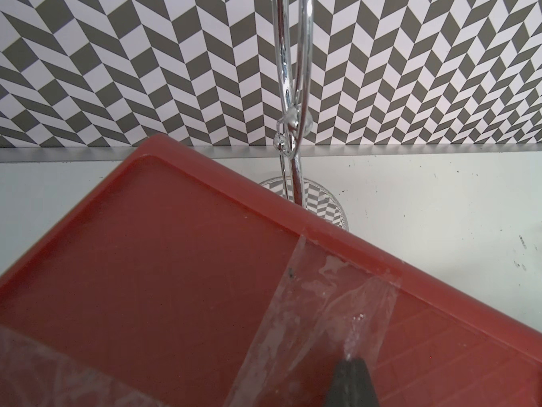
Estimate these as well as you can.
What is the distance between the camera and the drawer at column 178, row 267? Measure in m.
The camera is 0.115 metres from the drawer at column 178, row 267.
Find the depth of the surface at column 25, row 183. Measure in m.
That's 0.399 metres.
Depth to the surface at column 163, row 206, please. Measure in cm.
12.6 centimetres or so.
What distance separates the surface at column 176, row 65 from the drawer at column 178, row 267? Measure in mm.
It comes to 294 millimetres.
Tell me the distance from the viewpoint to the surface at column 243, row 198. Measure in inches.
The camera is 4.8 inches from the surface at column 243, row 198.
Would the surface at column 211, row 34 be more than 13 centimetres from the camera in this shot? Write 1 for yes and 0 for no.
1
